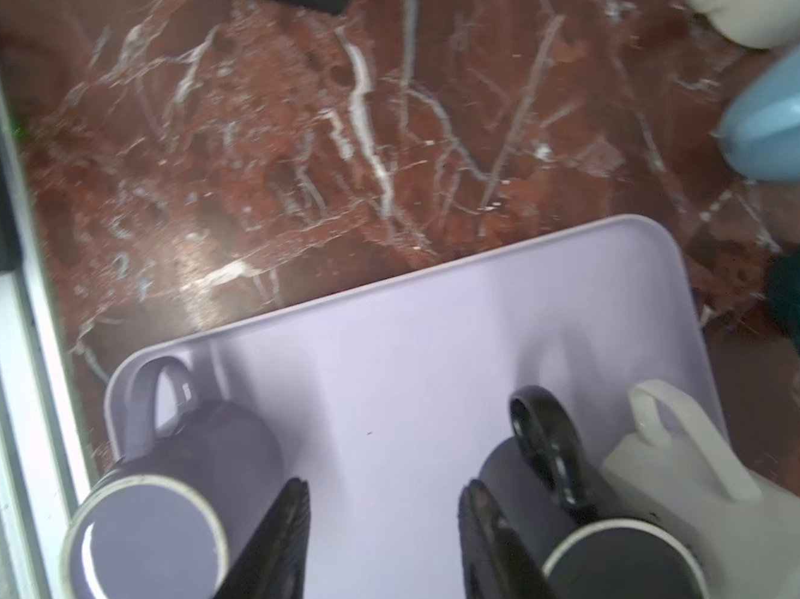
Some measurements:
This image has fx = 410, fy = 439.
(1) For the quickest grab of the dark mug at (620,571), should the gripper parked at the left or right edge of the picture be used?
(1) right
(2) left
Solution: (1)
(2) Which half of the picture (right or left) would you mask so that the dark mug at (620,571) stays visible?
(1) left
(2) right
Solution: (1)
